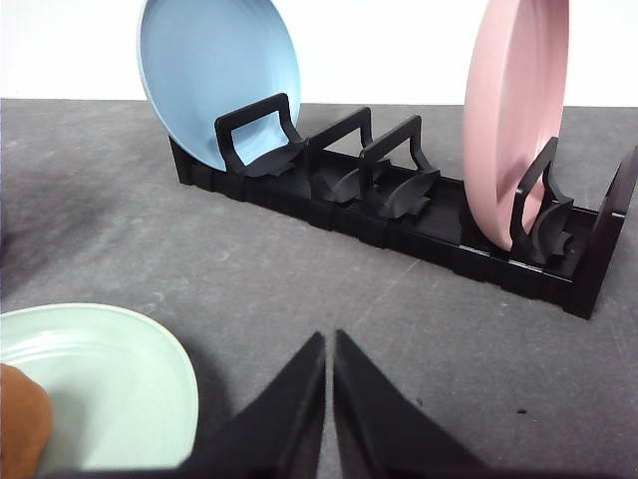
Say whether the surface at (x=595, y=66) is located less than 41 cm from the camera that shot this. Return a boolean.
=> false
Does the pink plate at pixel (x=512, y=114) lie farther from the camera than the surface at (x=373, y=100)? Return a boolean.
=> false
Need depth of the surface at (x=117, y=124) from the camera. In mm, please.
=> about 660 mm
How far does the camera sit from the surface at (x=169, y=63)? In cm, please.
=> about 41.6 cm
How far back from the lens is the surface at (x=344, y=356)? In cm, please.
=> about 10.7 cm
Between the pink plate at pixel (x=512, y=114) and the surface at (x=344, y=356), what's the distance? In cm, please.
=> about 31.1 cm
